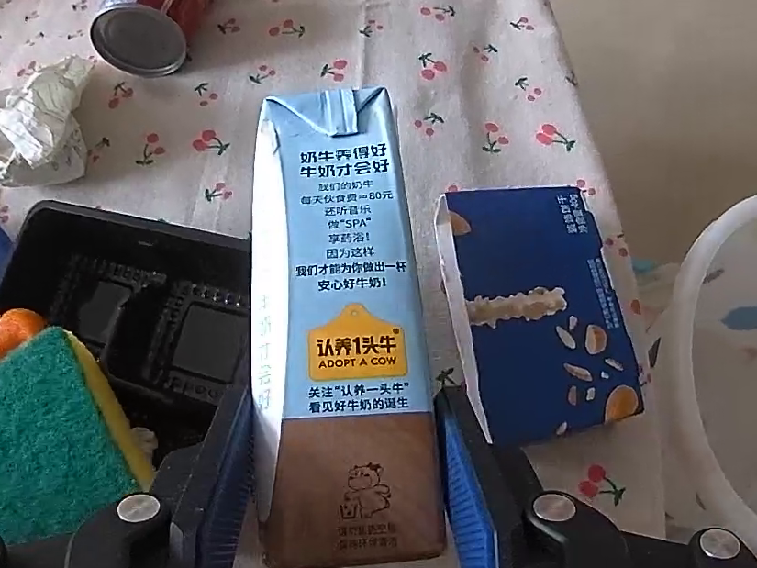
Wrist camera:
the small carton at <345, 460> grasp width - 3.6 centimeters
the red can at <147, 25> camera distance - 23.7 centimeters
